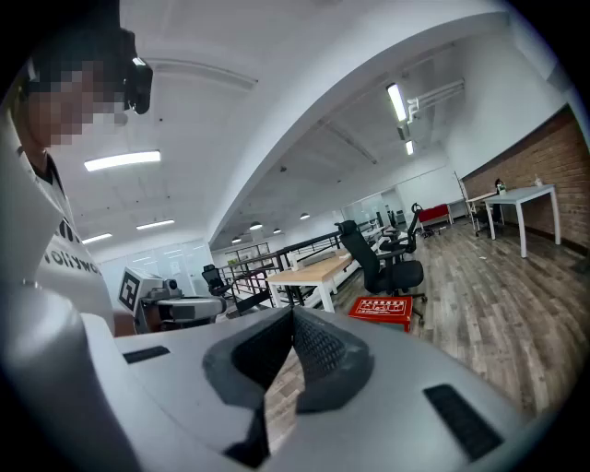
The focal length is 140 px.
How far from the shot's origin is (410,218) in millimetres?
4691

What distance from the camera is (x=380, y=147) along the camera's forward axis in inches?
157.77

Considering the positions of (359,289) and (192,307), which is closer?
(192,307)

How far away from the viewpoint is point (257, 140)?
1.660 meters

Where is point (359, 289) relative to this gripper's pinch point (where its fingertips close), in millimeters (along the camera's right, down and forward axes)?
(1066, 769, 1944)

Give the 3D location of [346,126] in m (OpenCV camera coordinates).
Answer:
(1.290, -2.790, 2.794)

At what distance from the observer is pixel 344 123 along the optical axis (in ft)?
8.790

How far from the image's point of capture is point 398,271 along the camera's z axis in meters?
1.186

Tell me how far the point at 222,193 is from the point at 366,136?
4.305 m

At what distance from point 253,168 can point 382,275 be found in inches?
83.39

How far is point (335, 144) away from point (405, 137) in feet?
6.346

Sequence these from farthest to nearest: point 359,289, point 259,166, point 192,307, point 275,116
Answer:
point 359,289 > point 259,166 > point 275,116 > point 192,307

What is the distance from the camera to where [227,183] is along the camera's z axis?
2709mm

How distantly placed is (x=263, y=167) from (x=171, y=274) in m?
5.180

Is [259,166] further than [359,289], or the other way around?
[359,289]

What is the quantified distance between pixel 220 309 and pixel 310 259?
1465mm

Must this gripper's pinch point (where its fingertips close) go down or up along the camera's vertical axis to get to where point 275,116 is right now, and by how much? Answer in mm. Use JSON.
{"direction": "up", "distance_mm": 1504}

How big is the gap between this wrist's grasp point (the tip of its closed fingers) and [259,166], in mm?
1935

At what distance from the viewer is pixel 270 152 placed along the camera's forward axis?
1.479 m

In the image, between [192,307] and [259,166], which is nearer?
[192,307]

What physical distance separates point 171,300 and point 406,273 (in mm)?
1545

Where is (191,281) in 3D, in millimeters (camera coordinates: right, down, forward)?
(-3845, 1597, 4402)

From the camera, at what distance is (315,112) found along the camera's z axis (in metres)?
1.024

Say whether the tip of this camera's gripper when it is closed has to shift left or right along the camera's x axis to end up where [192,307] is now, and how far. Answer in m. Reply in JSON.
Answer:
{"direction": "left", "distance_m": 0.140}

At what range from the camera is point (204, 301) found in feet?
0.563

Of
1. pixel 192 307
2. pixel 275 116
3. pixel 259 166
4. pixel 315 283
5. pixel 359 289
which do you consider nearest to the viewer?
pixel 192 307

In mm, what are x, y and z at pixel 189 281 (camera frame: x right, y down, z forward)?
(-3902, 1592, 4363)
